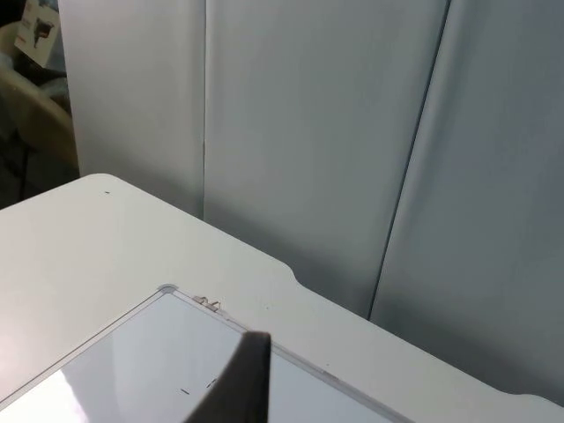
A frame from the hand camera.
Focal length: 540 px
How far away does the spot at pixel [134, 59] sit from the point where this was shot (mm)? 1018 millimeters.
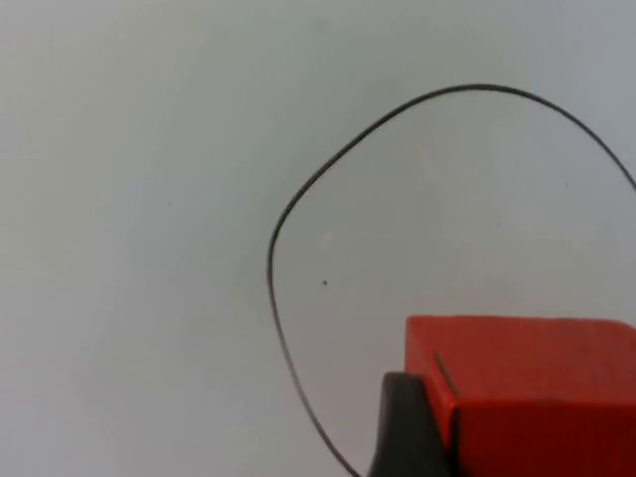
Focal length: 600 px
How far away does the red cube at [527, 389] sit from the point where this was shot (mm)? 105 millimeters.
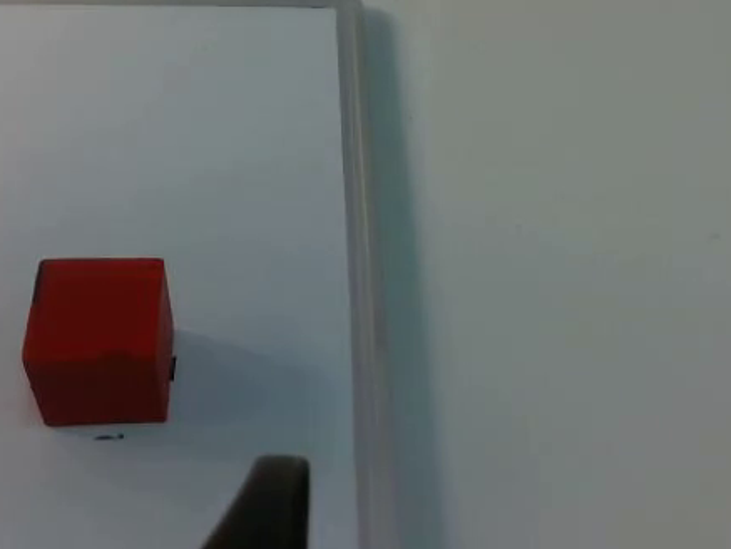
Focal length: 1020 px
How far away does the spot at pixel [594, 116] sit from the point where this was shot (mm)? 564 millimeters.
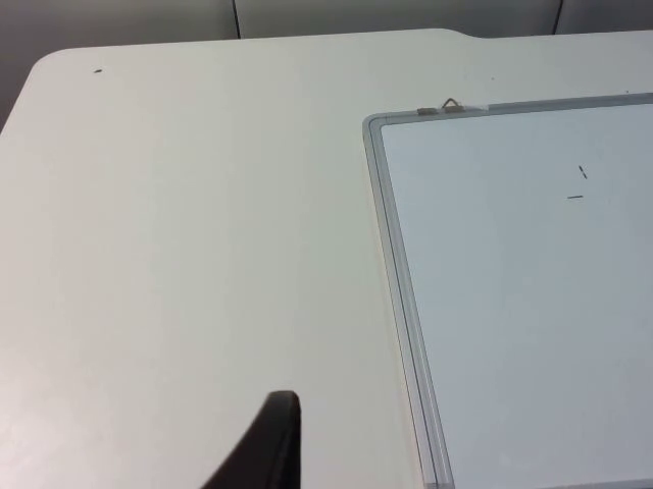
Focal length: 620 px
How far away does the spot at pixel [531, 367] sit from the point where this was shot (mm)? 432 millimeters.
